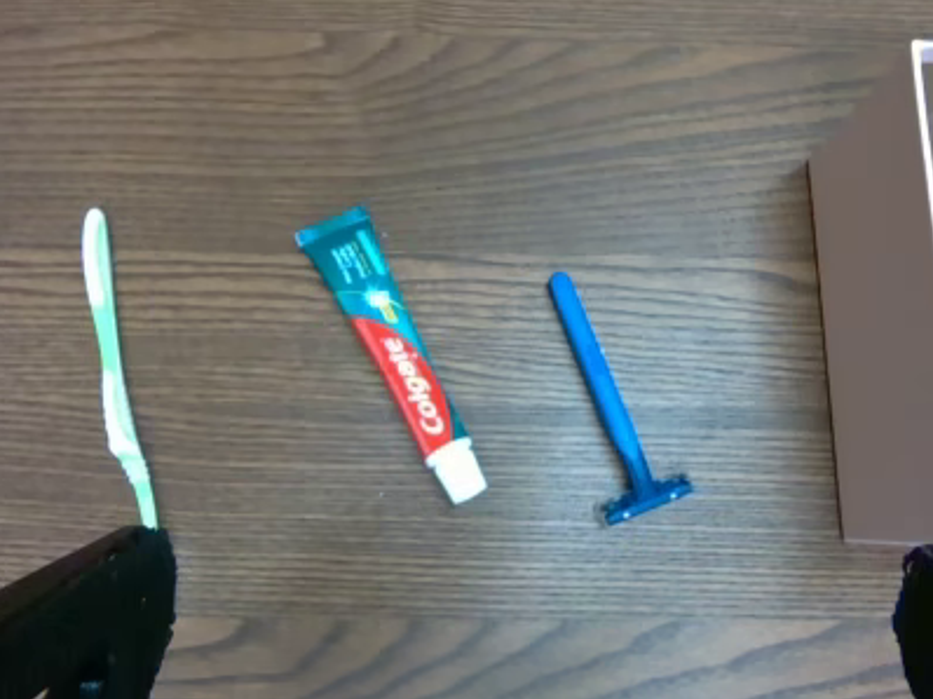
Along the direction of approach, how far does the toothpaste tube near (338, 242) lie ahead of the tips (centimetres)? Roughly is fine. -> Roughly 26 cm.
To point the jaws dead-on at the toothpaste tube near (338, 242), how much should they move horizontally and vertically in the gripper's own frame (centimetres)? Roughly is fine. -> Left 9 cm and down 6 cm.
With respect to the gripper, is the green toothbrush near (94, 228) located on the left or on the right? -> Left.
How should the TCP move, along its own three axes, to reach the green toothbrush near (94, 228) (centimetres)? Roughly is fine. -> Left 20 cm, down 5 cm and forward 26 cm.
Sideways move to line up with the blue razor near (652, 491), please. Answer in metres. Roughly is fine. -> Right 0.05 m.
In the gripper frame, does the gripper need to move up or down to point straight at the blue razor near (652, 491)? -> Down.
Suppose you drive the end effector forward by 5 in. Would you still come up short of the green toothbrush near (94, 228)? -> Yes.
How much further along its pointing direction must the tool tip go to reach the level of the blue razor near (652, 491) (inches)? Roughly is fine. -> Roughly 7 in.
